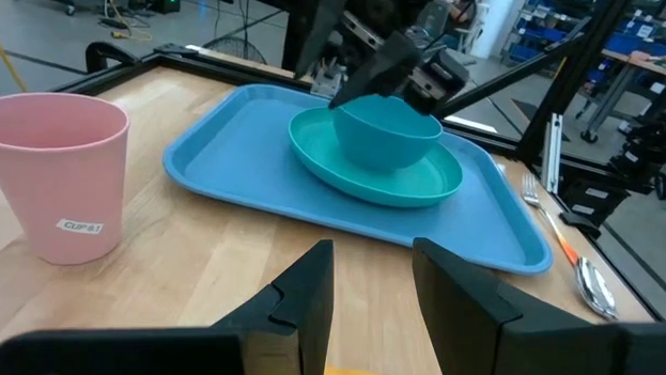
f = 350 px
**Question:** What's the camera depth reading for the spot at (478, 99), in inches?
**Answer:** 25.1 in

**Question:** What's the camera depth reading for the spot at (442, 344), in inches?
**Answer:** 3.3 in

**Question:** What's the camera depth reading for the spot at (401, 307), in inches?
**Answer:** 12.1 in

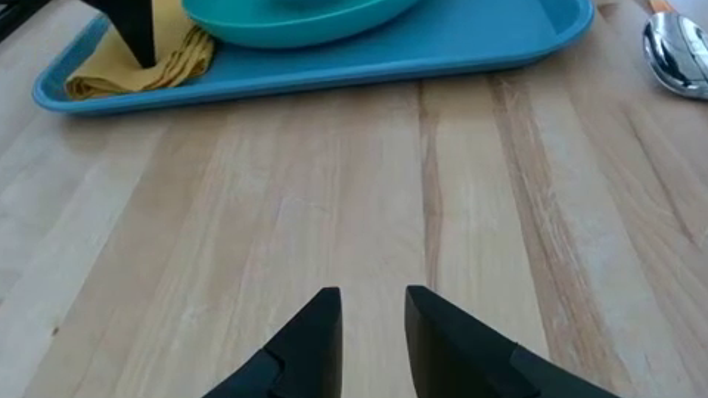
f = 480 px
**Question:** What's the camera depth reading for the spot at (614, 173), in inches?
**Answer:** 10.3 in

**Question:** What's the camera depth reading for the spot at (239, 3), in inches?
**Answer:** 18.8 in

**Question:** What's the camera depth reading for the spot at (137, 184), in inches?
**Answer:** 12.4 in

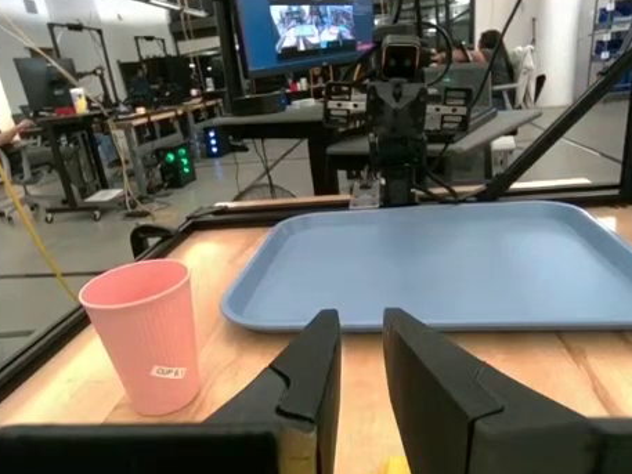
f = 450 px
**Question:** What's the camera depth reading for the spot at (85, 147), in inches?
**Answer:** 176.5 in

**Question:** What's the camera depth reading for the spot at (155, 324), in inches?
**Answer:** 12.8 in

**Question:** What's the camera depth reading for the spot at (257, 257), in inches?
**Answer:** 23.5 in

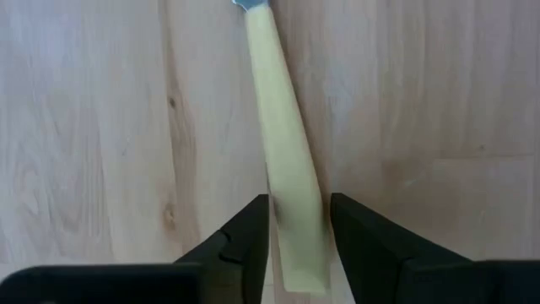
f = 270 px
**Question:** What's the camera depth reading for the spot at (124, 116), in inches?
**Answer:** 5.9 in

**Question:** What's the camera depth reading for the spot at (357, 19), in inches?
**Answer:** 4.1 in

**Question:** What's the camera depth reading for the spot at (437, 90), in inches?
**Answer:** 3.9 in

